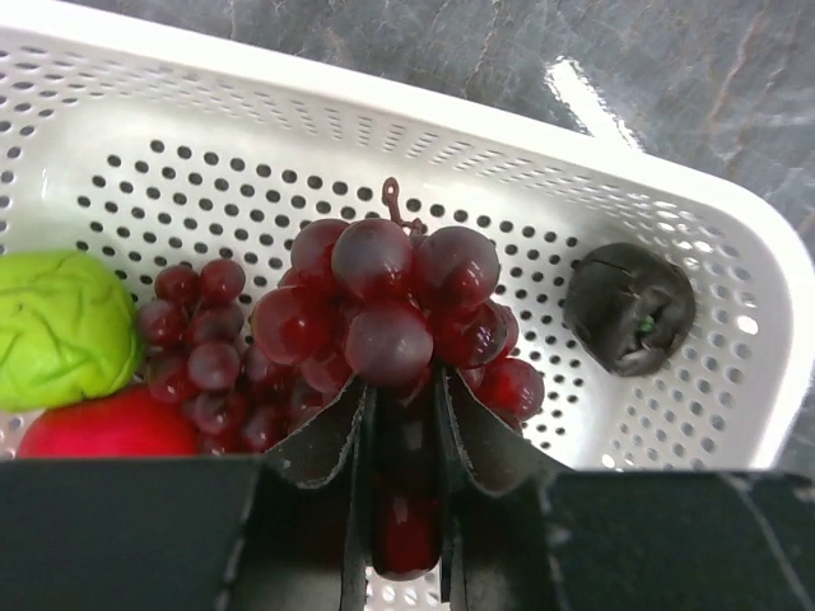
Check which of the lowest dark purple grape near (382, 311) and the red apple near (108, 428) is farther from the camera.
the red apple
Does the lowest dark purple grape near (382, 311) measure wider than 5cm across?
no
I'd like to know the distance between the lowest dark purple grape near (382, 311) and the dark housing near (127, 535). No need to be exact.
9cm
